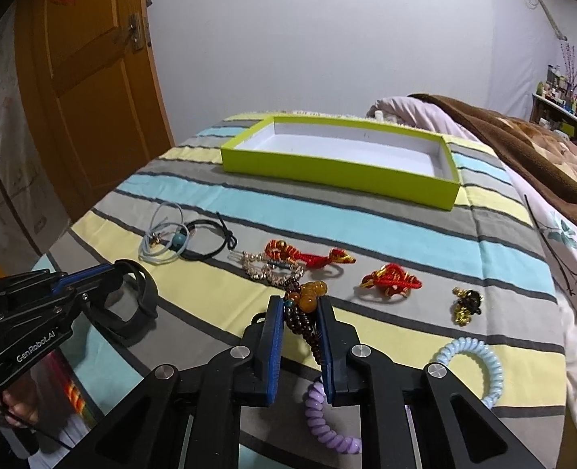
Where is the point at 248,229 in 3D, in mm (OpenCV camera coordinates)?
(-36, -5, 224)

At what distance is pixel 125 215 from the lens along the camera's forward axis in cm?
26.8

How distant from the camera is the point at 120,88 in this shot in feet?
2.50

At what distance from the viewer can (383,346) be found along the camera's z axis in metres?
0.13

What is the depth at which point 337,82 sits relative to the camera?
115.0 cm

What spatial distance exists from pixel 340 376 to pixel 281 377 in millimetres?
74

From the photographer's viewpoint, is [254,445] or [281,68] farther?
[281,68]

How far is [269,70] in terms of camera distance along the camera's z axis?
1.09 m

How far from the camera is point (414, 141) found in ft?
1.03

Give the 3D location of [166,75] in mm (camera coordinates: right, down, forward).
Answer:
(-669, -868, 1033)

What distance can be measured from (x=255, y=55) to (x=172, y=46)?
464mm

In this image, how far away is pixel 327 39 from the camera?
0.98m

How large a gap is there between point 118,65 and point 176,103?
477mm

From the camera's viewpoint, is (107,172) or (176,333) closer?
(176,333)

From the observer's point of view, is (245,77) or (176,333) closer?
(176,333)

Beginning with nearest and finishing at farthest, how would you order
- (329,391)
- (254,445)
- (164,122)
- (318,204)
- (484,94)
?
(329,391)
(254,445)
(318,204)
(164,122)
(484,94)

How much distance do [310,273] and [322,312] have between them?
3.20 inches

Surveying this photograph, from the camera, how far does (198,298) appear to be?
171mm

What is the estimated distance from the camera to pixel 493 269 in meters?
0.15

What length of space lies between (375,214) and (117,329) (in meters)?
0.23

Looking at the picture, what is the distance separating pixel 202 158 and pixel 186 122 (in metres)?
1.11

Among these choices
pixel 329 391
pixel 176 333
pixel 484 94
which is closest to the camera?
pixel 329 391

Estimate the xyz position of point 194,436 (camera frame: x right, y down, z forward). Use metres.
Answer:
(-0.022, 0.045, 0.039)
